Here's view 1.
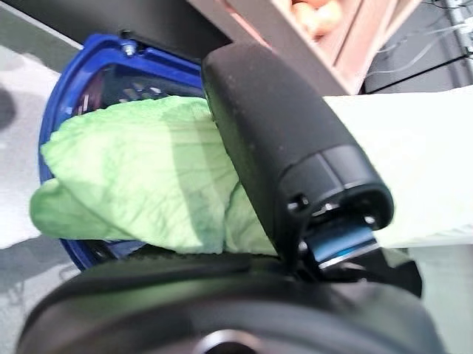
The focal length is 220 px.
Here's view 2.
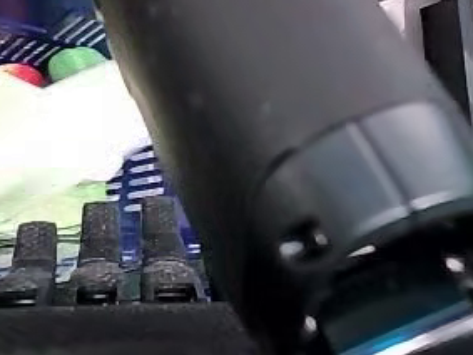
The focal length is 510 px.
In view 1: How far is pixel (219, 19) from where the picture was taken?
12.9 inches
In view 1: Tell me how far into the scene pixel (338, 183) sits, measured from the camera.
1.9 inches
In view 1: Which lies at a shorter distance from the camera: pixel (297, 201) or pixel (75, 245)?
pixel (297, 201)
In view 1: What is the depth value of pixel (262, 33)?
12.6 inches
